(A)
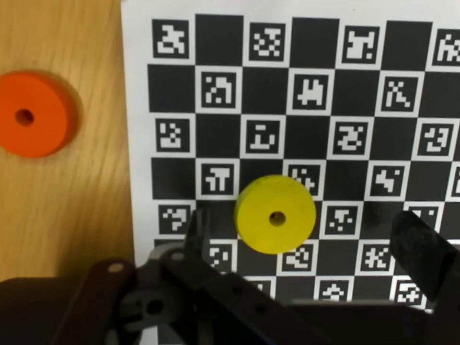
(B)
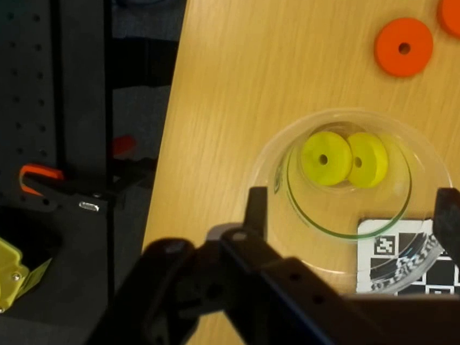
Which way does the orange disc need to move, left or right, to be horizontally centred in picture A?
Right

